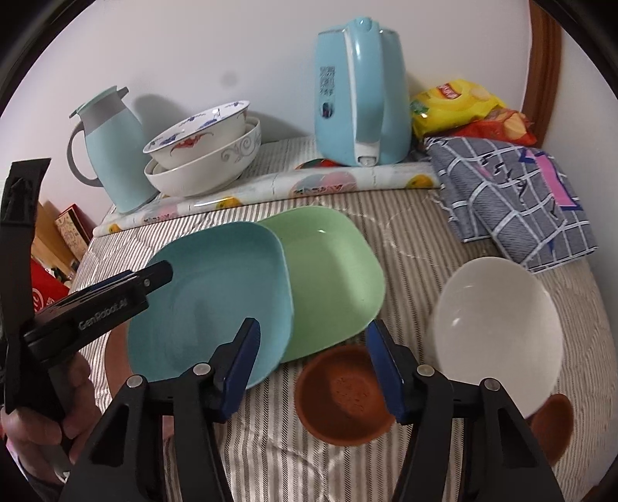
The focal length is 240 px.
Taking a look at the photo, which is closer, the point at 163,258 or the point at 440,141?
the point at 163,258

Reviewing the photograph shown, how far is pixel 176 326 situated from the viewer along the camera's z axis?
17.8 cm

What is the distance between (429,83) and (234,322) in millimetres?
490

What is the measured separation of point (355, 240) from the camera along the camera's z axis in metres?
0.212

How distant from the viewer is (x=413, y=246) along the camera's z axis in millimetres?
232

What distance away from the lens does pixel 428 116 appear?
27.9 centimetres

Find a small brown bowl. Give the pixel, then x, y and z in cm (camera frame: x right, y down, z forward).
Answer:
(340, 397), at (1.9, 9.9, 15.6)

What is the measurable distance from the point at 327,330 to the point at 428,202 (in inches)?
7.87

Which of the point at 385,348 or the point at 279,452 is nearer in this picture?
the point at 385,348

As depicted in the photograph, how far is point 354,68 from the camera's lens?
0.550ft

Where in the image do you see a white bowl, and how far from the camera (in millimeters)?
(498, 331), 166 millimeters

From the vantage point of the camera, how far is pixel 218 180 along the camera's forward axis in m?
0.282

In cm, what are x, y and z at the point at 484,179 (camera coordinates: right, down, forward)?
(17.6, -8.7, 18.9)

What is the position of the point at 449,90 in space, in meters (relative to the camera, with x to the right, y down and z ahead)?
(0.225, -0.290, 0.270)

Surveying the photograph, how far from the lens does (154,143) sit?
28.7 centimetres

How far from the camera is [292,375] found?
17.6 cm

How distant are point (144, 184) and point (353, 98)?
371 millimetres

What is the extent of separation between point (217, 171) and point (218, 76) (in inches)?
8.61

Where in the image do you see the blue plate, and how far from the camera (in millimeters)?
[219,293], 193 millimeters

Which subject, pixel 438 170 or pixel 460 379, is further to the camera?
pixel 438 170
